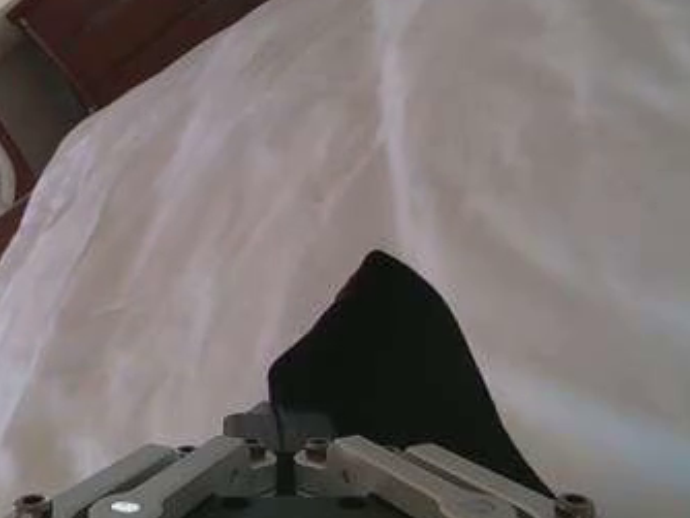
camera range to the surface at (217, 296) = 619 mm.
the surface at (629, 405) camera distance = 352 mm.
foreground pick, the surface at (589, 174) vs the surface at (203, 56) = The surface at (589, 174).
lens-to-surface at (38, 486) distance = 554 mm.
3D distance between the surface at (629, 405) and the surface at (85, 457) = 366 mm.
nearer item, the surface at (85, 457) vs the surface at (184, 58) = The surface at (85, 457).
